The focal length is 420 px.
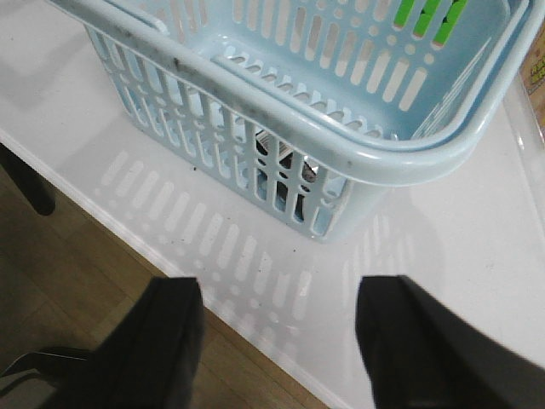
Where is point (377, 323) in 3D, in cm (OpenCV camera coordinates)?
(2.3, 2.8, 9.1)

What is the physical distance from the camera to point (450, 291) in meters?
0.370

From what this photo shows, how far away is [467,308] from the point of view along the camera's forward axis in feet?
1.192

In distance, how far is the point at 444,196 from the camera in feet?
1.366

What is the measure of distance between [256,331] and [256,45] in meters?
0.311

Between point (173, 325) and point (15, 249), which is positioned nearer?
point (173, 325)

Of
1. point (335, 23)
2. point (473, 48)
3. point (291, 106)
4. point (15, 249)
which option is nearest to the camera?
point (291, 106)

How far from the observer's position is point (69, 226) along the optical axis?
1.202 meters

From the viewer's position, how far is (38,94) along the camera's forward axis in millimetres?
439

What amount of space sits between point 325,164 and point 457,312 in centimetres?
22.7

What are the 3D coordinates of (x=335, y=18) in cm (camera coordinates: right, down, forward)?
(6.2, -16.7, 39.9)

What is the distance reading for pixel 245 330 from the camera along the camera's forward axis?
34.2cm

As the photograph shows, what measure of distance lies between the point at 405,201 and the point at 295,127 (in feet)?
0.773

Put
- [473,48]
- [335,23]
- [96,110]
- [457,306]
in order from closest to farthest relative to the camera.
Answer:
[473,48] → [457,306] → [335,23] → [96,110]

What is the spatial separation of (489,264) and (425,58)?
0.195 m

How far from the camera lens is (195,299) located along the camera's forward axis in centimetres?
10.2

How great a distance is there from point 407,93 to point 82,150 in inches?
12.84

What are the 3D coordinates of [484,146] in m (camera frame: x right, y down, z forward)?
(0.228, -0.051, 0.450)

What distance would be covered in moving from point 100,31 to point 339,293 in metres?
0.267

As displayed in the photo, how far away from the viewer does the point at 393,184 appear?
21.3cm

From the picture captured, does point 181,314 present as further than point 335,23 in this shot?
No

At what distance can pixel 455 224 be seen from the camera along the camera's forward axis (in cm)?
40.2
